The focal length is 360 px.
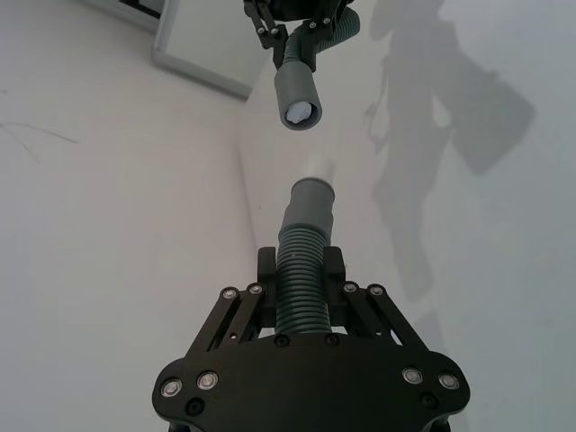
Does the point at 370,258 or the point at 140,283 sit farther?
the point at 140,283

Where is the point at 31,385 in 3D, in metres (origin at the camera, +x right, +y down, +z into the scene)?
(-0.278, 0.182, 0.380)

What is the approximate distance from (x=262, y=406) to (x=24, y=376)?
0.435 m

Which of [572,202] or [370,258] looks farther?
[370,258]

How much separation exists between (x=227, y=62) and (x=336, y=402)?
3.974 feet

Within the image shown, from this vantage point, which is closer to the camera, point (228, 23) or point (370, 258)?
point (370, 258)

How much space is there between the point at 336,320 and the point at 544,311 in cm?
13.6

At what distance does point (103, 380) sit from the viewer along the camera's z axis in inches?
16.32

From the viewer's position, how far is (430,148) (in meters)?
0.316

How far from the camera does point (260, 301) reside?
0.439 feet

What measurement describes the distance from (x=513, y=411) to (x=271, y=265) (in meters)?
0.156

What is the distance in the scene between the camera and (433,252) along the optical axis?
0.268 metres

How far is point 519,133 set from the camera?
24.8 centimetres

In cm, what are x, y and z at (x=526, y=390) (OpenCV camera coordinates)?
(12.6, 9.1, 18.5)

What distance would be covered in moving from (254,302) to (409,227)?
20.5 centimetres

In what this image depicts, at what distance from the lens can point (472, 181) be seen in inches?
10.51

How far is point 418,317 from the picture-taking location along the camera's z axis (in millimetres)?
255

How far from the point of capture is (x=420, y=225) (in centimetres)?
29.0

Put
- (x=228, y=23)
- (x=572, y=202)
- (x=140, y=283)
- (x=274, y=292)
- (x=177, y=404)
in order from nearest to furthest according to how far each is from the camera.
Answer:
(x=177, y=404), (x=274, y=292), (x=572, y=202), (x=140, y=283), (x=228, y=23)

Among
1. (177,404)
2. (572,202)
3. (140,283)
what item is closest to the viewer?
(177,404)

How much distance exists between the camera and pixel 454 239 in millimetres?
258

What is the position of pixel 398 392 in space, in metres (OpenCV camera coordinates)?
(0.027, 0.042, 0.085)
